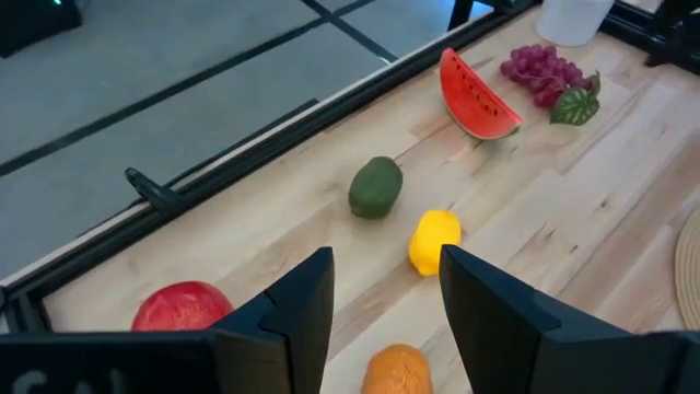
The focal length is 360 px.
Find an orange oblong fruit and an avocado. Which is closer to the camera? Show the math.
Orange oblong fruit: pixel (397, 375), depth ~ 26.4 cm
Avocado: pixel (377, 182), depth ~ 36.8 cm
Compare the depths: 26.4 < 36.8
Closer to the camera: orange oblong fruit
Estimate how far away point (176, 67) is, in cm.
192.7
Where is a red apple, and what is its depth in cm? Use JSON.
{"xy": [186, 306], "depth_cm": 27.2}
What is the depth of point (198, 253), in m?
0.37
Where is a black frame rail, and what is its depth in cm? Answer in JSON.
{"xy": [630, 23], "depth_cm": 58.7}
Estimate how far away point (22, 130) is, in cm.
168.2
